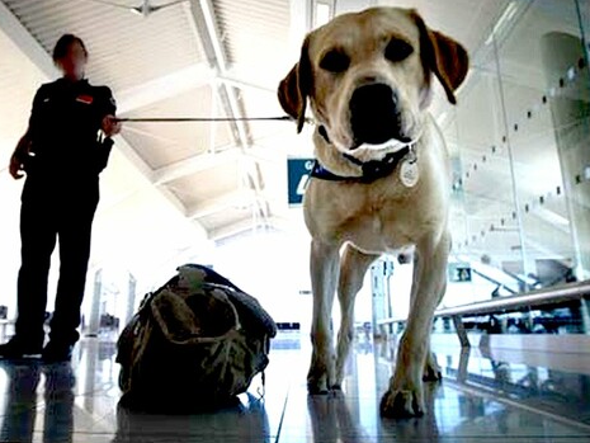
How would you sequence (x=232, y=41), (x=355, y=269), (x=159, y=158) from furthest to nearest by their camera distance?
(x=159, y=158), (x=232, y=41), (x=355, y=269)

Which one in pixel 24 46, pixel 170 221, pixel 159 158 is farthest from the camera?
pixel 170 221

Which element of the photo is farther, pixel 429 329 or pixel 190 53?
pixel 190 53

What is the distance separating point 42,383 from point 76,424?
2.75 ft

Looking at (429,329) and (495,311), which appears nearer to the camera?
(429,329)

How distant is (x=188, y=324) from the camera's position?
1409mm

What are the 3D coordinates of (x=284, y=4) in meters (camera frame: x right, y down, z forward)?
(-0.17, -3.58, 8.79)

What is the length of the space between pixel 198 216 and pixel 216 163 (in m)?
4.78

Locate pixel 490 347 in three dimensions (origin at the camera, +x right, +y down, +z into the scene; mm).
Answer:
(1710, 1103, 4706)

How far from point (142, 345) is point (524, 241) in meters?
3.91

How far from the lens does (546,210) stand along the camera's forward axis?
13.6 feet

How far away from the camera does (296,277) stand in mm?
26257

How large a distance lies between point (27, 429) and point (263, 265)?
26.3m

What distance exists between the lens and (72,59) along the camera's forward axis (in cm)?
303

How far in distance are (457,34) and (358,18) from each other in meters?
5.01

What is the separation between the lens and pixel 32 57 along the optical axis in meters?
8.33

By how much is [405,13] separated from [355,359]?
2.41m

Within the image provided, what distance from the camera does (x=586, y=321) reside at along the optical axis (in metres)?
3.37

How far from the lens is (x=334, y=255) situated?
1.72 meters

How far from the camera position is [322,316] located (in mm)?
1668

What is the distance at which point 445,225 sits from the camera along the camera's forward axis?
1.58m

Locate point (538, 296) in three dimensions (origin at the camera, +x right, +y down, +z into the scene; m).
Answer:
(1.27, 0.39, 2.81)

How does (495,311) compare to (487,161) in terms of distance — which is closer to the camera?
(495,311)
